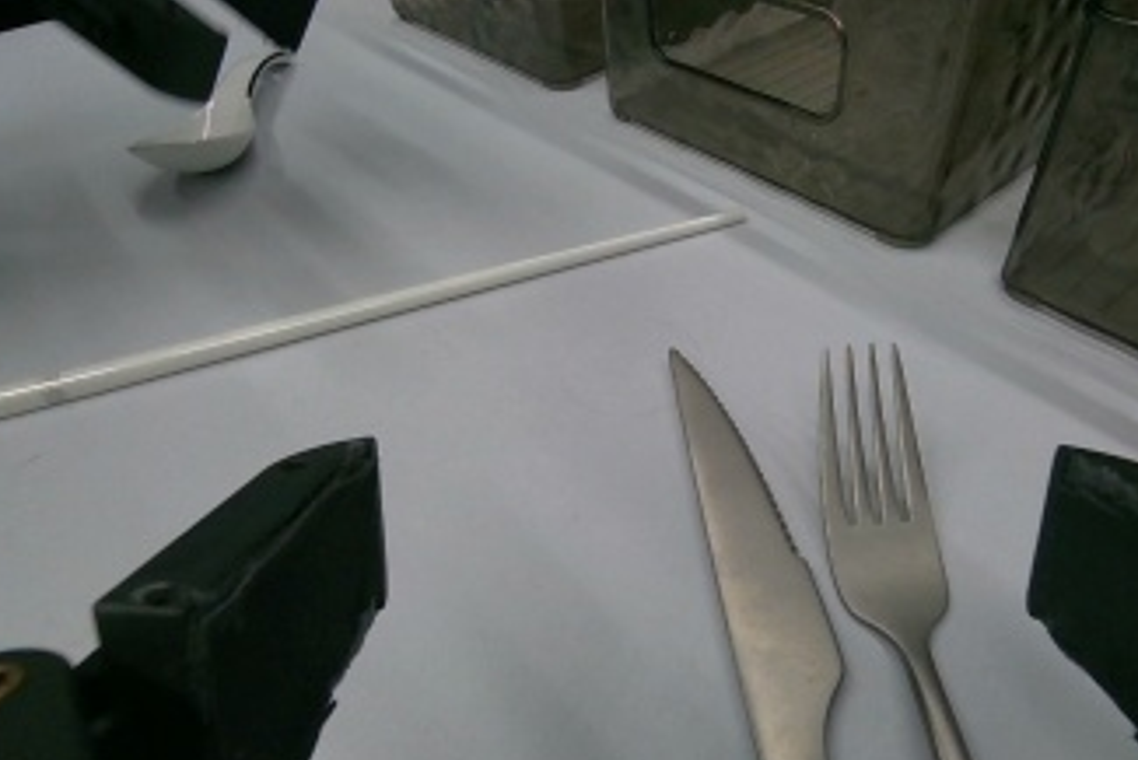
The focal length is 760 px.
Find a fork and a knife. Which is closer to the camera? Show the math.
Fork: at (873, 502), depth ≈ 17.3 cm
Knife: at (786, 653), depth ≈ 15.1 cm
Compare the depths: 15.1 < 17.3
Closer to the camera: knife
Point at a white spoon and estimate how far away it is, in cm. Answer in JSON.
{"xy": [211, 141], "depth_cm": 30.2}
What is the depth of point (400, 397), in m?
0.211
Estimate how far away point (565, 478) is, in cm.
18.7
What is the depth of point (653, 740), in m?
0.142
